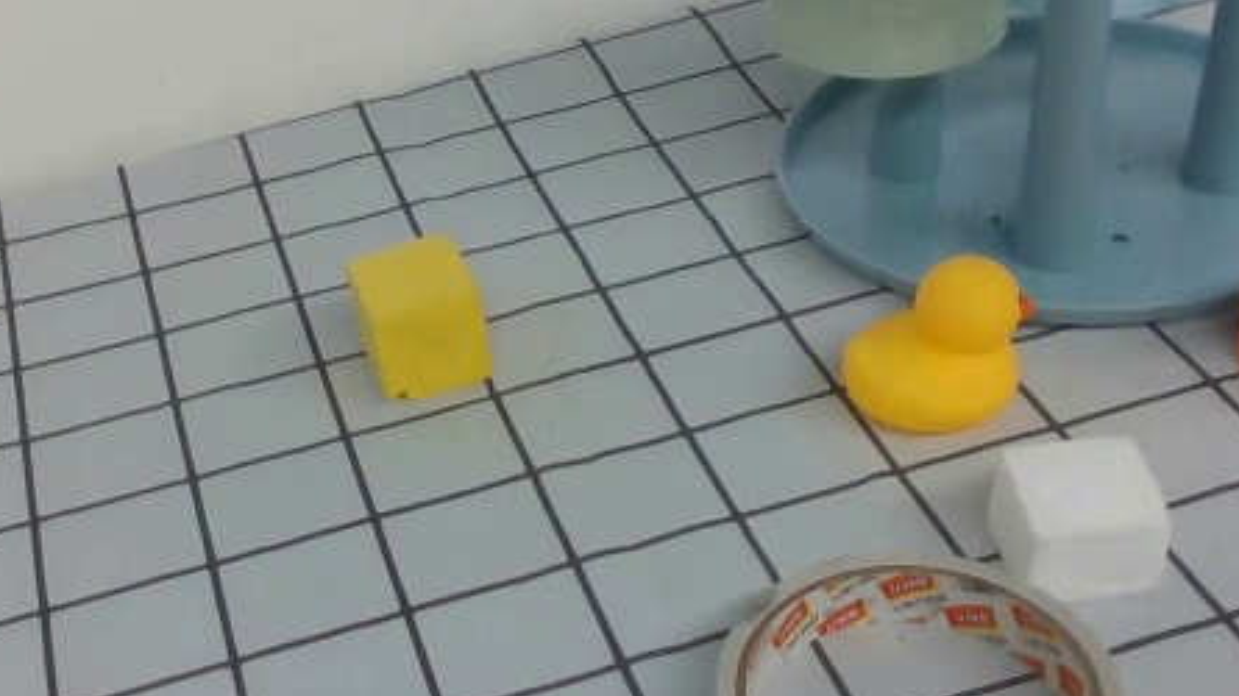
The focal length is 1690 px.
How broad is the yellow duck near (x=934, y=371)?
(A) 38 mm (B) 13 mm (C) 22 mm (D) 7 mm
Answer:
(A) 38 mm
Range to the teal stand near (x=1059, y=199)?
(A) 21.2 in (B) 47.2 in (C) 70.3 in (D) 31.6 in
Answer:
(A) 21.2 in
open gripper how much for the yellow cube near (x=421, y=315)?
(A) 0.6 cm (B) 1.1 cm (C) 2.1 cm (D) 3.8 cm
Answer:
(D) 3.8 cm
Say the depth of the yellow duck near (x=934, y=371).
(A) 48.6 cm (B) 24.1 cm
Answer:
(A) 48.6 cm
